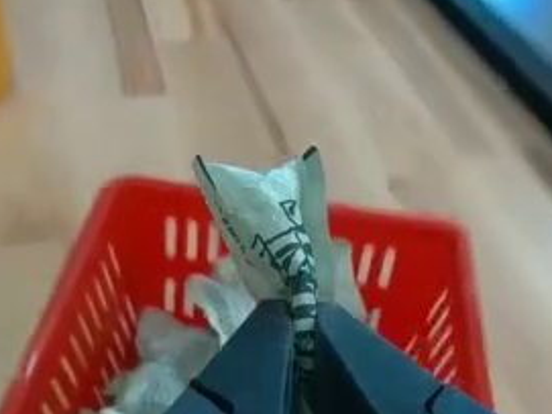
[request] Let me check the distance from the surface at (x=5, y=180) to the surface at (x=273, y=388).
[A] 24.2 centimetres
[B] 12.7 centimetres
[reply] A
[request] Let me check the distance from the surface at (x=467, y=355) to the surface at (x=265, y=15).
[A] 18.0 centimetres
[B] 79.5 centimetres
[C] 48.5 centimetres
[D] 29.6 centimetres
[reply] D
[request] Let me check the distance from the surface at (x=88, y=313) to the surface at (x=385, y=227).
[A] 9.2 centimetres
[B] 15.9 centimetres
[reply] A
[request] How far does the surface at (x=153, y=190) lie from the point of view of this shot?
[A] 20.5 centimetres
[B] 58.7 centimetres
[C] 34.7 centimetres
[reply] A
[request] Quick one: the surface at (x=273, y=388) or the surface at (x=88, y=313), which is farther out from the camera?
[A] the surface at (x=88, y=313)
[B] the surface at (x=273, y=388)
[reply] A
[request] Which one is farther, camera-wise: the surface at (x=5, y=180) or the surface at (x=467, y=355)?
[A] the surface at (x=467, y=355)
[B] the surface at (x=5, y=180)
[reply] B
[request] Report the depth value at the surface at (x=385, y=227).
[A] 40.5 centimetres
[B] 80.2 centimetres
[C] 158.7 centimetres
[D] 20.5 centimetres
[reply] D
